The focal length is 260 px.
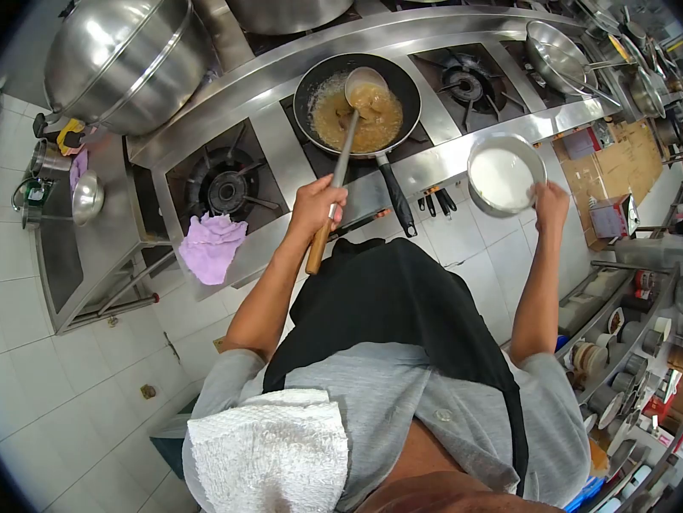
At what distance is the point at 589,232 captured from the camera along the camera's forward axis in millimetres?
1237

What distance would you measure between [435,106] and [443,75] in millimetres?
156

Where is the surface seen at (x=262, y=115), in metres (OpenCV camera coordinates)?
(-0.218, -0.385, 0.625)

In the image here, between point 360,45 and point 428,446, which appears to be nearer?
point 428,446

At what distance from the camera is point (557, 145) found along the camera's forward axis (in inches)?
48.80

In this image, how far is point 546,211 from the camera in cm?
32.0

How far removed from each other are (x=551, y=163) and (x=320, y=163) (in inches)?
65.40

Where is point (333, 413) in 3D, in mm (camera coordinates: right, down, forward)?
(-6, 106, 154)

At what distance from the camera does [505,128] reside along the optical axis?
23.85 inches

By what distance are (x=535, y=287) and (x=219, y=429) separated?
0.443 meters

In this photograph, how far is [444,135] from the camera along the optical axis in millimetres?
588

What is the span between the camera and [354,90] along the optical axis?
0.541 metres

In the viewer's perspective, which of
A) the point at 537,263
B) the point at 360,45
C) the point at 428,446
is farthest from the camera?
the point at 360,45

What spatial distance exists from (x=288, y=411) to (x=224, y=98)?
2.634 ft

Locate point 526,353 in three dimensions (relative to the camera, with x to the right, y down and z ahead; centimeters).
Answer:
(28.3, 14.9, 31.0)

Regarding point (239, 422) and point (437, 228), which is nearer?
point (239, 422)

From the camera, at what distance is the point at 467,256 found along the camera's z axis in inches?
51.71

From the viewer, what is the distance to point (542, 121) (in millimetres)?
558

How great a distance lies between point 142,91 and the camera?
0.420 meters

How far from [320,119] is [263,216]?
273 mm

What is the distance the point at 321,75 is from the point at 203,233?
1.620 feet

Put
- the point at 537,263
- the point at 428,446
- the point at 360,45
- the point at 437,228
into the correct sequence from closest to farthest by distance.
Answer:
the point at 428,446, the point at 537,263, the point at 360,45, the point at 437,228

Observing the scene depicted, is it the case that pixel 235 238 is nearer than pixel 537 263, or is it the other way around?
pixel 537 263
